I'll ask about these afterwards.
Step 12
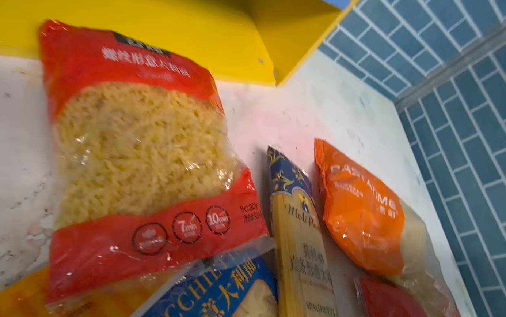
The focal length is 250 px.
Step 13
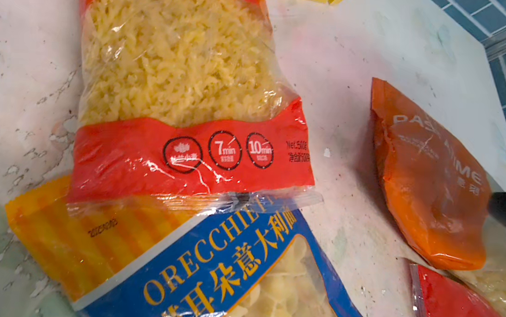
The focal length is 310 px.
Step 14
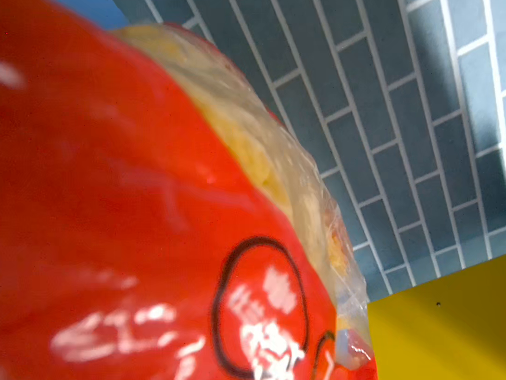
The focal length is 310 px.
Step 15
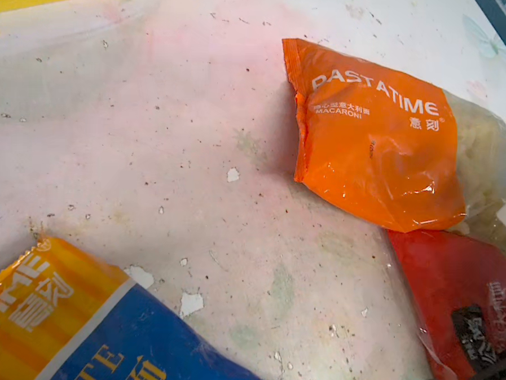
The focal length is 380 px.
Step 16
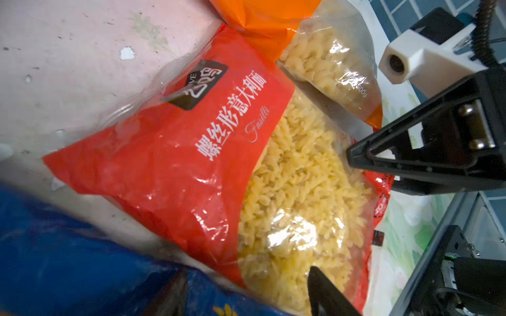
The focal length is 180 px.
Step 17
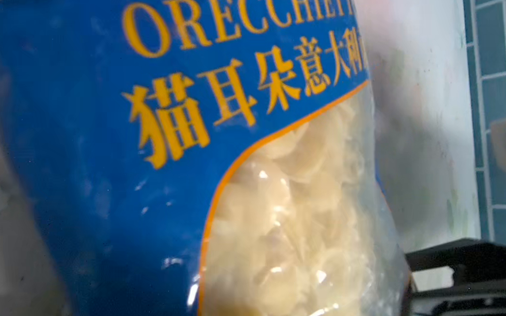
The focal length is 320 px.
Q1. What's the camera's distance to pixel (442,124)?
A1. 19.1 in

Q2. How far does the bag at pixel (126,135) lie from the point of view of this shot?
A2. 2.7 in

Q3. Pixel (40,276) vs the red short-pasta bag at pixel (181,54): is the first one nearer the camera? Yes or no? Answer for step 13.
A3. yes

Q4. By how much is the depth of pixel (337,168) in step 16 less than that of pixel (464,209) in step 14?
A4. 10.7 in

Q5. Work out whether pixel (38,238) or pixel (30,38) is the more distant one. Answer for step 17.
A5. pixel (38,238)

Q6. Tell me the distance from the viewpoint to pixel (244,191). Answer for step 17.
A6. 3.8 in

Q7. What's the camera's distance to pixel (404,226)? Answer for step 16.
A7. 9.7 in

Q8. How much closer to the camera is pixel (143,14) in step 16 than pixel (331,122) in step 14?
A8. 9.8 in

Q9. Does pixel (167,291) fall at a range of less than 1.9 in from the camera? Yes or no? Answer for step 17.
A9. no

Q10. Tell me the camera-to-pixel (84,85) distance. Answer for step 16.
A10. 4.7 in

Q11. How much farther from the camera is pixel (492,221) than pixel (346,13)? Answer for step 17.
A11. 21.7 in

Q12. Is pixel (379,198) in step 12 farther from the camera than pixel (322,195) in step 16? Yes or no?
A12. yes

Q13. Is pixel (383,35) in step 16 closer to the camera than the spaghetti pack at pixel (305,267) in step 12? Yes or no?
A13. no

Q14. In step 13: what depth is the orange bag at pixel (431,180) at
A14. 14.5 in

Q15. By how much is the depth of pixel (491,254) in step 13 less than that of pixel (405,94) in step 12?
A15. 18.1 in

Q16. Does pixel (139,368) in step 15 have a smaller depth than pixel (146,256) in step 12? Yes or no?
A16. no

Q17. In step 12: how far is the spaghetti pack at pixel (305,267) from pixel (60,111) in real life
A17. 9.4 in

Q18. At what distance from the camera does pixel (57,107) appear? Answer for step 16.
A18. 4.3 in

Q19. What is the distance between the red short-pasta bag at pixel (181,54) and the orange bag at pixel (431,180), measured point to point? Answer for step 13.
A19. 11.6 in

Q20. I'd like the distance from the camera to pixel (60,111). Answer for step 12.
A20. 6.9 in

